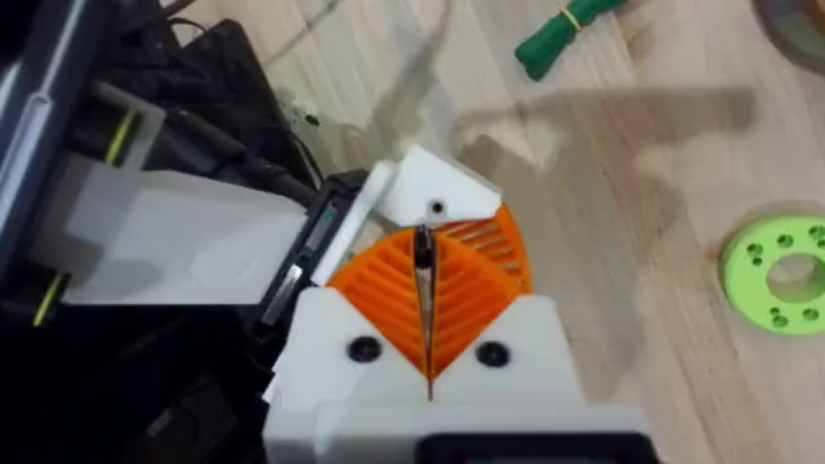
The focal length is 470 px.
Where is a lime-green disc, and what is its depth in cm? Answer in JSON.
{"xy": [783, 307], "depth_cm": 33.9}
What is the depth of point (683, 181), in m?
0.358
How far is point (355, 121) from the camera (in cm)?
42.4
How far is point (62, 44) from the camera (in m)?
0.130
